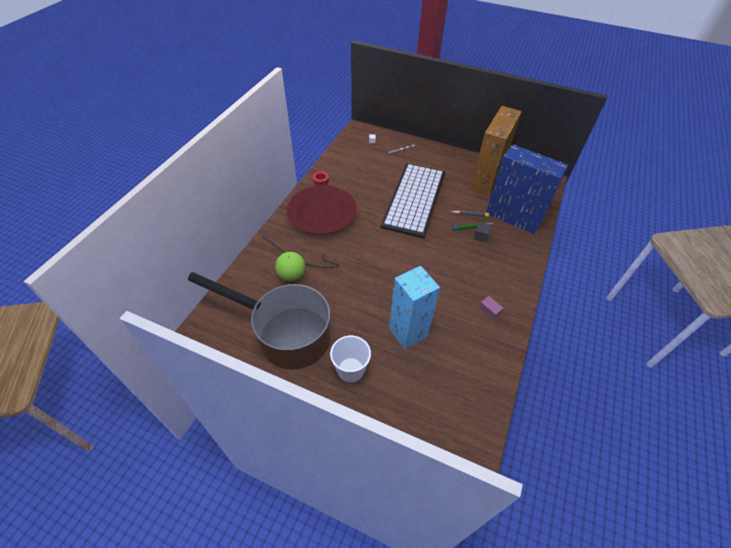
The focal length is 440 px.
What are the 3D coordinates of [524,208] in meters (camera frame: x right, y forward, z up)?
(0.439, 1.208, 0.181)

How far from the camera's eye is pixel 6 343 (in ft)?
5.00

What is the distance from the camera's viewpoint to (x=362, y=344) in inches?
37.06

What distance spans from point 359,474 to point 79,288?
816 mm

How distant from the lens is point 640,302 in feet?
7.38

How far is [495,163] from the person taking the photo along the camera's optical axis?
4.120 ft

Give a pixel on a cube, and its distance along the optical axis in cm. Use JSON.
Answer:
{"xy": [482, 232], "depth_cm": 119.9}

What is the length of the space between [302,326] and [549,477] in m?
1.29

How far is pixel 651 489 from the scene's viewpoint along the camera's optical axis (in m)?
1.69

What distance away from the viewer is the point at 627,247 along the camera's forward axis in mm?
2487

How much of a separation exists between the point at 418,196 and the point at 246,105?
26.18 inches

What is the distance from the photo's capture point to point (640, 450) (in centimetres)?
178.4

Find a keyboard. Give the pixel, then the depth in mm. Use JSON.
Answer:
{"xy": [413, 201], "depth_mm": 1305}

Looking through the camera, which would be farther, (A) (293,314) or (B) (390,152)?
(B) (390,152)

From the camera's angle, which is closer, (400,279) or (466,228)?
(400,279)

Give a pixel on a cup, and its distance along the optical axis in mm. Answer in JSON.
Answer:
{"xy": [350, 357], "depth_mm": 986}

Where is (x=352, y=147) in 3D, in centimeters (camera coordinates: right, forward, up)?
(-4.5, 149.0, 43.3)

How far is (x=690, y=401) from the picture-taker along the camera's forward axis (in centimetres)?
192.0

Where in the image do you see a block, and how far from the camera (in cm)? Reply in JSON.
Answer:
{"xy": [491, 307], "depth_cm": 105.9}

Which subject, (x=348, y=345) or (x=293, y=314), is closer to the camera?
(x=348, y=345)

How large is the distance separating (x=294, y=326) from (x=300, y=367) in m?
0.11
